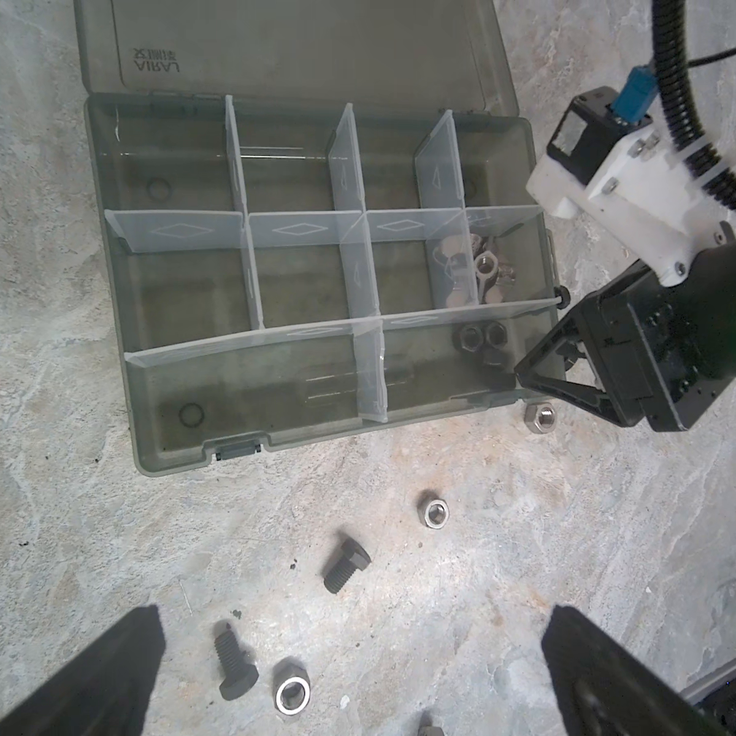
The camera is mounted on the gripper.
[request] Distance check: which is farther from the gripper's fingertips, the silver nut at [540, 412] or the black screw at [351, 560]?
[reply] the silver nut
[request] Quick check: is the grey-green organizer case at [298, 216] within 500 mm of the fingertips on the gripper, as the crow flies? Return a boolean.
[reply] true
